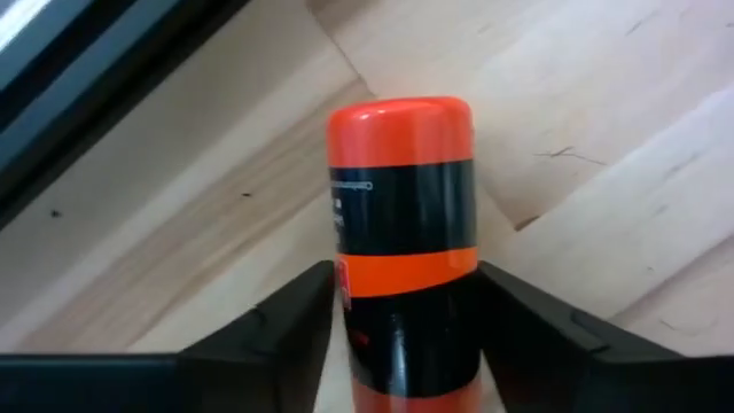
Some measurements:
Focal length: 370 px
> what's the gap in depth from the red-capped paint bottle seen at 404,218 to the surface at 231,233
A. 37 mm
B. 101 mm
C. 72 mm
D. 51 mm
A
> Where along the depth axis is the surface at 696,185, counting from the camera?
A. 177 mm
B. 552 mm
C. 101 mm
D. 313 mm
C
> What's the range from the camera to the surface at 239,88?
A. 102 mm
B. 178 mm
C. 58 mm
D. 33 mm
A
